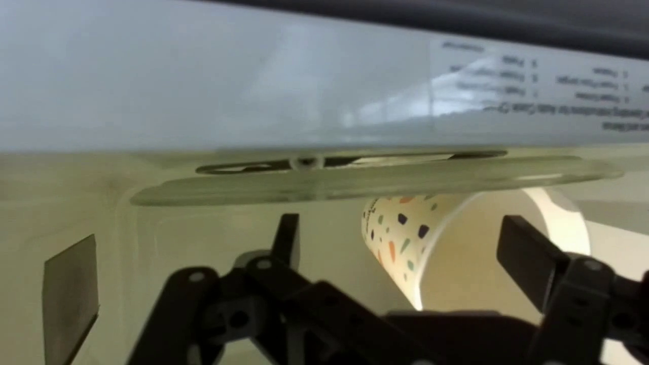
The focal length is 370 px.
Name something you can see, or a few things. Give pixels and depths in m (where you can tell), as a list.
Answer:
- paper cup (456, 253): 0.242 m
- glass turntable (375, 183)

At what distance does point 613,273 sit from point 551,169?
1.58 inches

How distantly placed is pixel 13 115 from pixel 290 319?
0.070 m

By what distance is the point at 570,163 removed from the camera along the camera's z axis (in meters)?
0.140

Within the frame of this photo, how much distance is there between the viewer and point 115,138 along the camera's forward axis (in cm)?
6.7

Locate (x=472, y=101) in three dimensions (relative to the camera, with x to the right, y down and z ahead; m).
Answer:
(0.039, -0.022, 0.100)

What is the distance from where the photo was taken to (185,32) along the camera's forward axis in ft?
0.232

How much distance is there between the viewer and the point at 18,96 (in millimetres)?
61

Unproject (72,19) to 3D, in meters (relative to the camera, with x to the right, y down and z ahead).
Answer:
(-0.044, -0.028, 0.064)

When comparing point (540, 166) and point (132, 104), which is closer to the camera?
point (132, 104)

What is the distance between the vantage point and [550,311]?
87 millimetres

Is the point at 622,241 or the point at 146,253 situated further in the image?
the point at 146,253

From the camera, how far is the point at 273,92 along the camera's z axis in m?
0.078

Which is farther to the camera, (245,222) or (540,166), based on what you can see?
(245,222)

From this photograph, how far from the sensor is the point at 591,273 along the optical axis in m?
0.110

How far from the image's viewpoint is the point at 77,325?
198 millimetres

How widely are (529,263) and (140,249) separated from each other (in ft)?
1.093

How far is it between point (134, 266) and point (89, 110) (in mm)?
327
